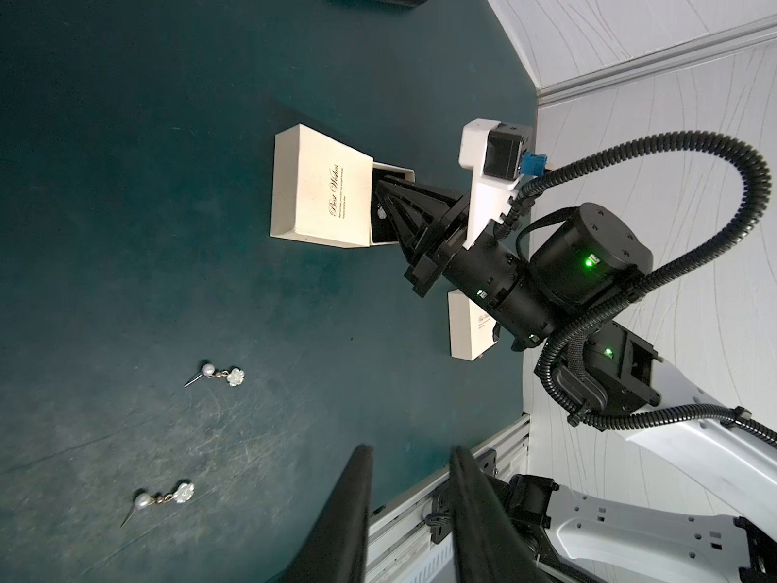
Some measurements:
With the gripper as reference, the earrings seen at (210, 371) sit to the left.
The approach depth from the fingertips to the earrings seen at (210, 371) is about 11.6 cm.
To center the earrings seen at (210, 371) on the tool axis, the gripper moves 14.3 cm to the left and 6.8 cm down.
